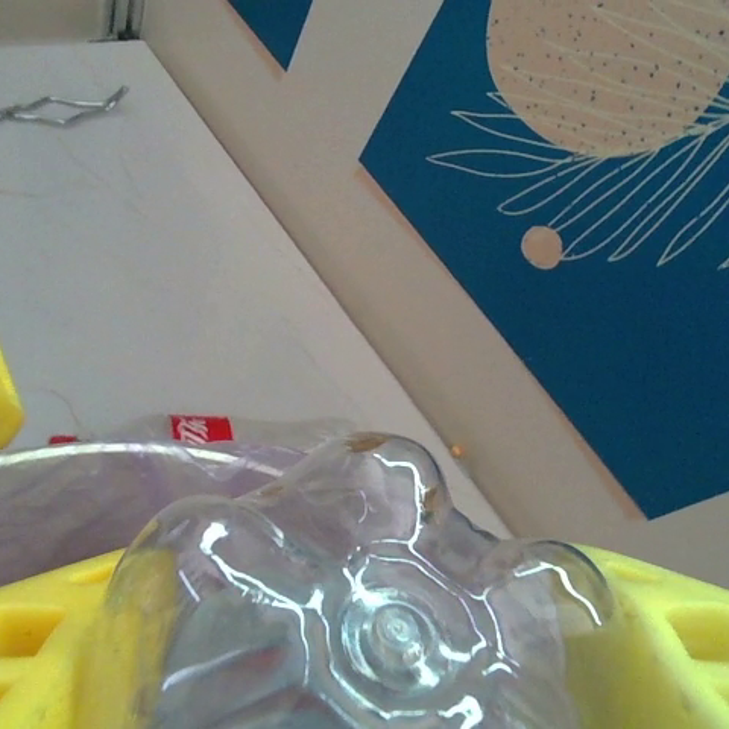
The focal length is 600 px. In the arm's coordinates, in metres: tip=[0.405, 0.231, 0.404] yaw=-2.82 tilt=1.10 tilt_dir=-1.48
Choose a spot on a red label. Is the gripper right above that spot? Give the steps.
Red label: at (198, 430)
Where the gripper would land: (110, 708)
Error right in the picture ≈ 0.017 m
Error up in the picture ≈ 0.180 m
Picture right, in the arm's axes = (cos(yaw), sin(yaw)) = (cos(-2.82), sin(-2.82)) = (-0.949, -0.316)
Picture up, in the arm's axes = (-sin(yaw), cos(yaw)) = (0.316, -0.949)
Move = error right × picture right + error up × picture up = 0.017 × (-0.949, -0.316) + 0.180 × (0.316, -0.949) = (0.041, -0.176) m
Target = tip + move = (0.405, 0.231) + (0.041, -0.176) = (0.446, 0.055) m
Distance to move = √(0.041² + (-0.176)²) = 0.181 m
Lined up (within 0.02 m)? 0.181 ≥ 0.02, so no
